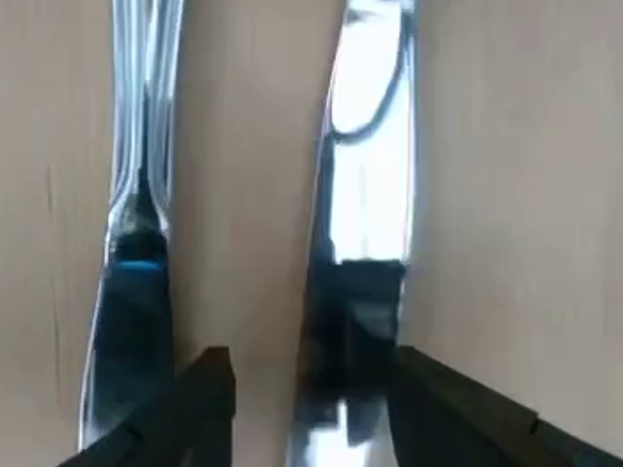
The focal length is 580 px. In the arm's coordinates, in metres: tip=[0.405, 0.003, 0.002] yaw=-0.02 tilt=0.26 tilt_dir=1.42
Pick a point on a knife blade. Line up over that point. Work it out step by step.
Knife blade: pixel (355, 322)
Where the gripper would land: (311, 382)
Error right in the picture ≈ 0.008 m
Error up in the picture ≈ 0.012 m
Picture right, in the arm's axes = (cos(yaw), sin(yaw)) = (cos(-0.02), sin(-0.02)) = (1.000, -0.020)
Picture up, in the arm's axes = (-sin(yaw), cos(yaw)) = (0.020, 1.000)
Move = error right * picture right + error up * picture up = 0.008 * (1.000, -0.020) + 0.012 * (0.020, 1.000) = (0.008, 0.012) m
Goal = tip + move = (0.405, 0.003) + (0.008, 0.012) = (0.413, 0.015) m
Length of the move = sqrt(0.008^2 + 0.012^2) = 0.014 m
Lined up already (within 0.02 m)? 0.014 < 0.02, so yes
